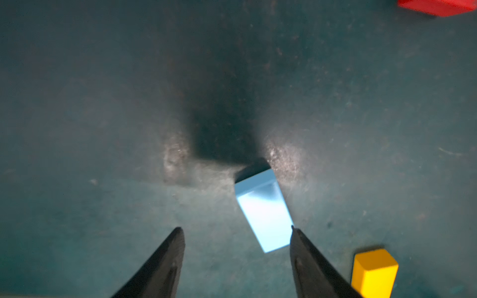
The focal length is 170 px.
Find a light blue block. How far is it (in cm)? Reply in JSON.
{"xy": [259, 195], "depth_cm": 10.4}
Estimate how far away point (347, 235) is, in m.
0.139
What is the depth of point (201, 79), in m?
0.091
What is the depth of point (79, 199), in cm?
11.5
